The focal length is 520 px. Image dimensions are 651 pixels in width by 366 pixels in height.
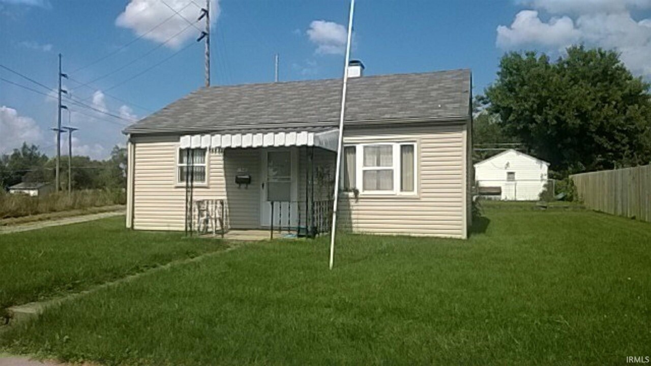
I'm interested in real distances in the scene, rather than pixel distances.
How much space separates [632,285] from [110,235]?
10201 mm

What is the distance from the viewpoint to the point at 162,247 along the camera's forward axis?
9328mm

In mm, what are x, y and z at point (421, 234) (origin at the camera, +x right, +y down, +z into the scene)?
(2168, 1167, 11672)

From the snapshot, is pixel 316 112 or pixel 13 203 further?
pixel 13 203

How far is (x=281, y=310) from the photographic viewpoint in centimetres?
516

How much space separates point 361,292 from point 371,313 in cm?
89

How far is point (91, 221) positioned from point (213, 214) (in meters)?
6.64

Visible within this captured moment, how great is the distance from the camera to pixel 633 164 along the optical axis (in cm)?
3828

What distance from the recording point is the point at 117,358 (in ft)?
13.0

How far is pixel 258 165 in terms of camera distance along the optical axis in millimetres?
12852

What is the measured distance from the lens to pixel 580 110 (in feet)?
128

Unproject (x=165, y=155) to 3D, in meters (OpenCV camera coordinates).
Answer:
(-4.20, -0.71, 13.52)

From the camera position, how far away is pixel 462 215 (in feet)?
37.0

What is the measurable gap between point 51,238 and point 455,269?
850 centimetres

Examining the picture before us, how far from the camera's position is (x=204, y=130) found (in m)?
13.2

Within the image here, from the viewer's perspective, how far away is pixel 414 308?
5.12 m

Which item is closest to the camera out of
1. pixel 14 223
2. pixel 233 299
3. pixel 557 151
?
pixel 233 299

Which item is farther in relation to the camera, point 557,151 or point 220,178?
point 557,151

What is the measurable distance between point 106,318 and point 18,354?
32.1 inches

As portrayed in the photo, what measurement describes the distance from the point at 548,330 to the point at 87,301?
4.56 meters

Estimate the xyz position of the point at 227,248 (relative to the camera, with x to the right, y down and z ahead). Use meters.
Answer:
(-1.86, 1.24, 9.83)

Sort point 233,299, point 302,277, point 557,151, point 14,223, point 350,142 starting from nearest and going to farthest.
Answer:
point 233,299 → point 302,277 → point 350,142 → point 14,223 → point 557,151

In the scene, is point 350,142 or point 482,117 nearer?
point 350,142
